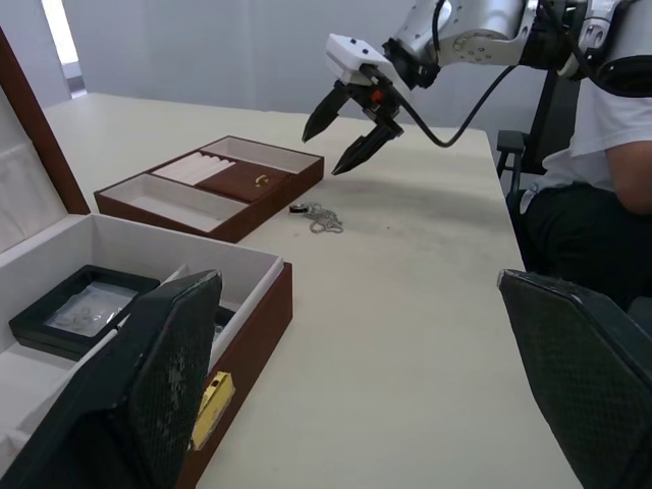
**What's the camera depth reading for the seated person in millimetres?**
727

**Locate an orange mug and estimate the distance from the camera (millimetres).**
Not in view

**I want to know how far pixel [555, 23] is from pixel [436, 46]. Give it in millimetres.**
102

